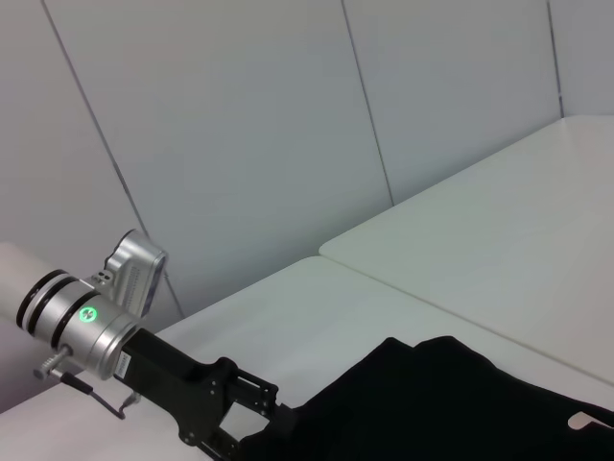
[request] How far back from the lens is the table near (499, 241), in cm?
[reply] The camera is 75.0 cm from the table near (499, 241).
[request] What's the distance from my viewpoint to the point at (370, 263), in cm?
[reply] 81.0 cm, roughly.
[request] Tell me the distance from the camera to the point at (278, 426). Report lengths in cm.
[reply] About 49.9 cm from the camera.
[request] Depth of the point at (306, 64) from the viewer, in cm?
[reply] 87.7 cm, roughly.
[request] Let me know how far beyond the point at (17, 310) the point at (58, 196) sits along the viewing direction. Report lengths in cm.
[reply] Around 29.3 cm deeper.
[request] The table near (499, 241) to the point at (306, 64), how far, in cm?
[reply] approx 38.4 cm
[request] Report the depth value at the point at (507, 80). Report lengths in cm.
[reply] Estimated at 103.2 cm.
